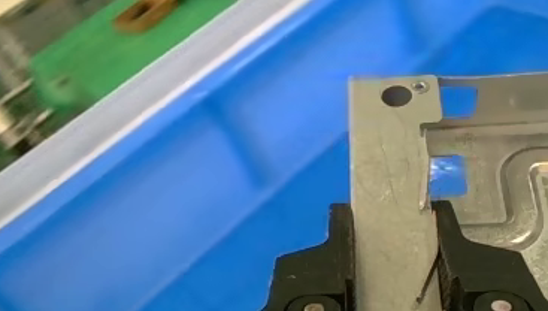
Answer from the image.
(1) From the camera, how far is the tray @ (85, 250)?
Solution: Estimated at 0.278 metres.
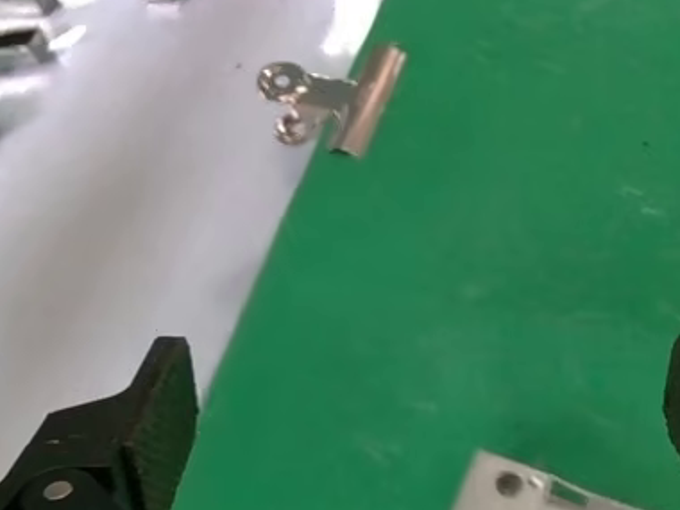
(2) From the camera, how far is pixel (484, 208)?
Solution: Estimated at 0.324 metres.
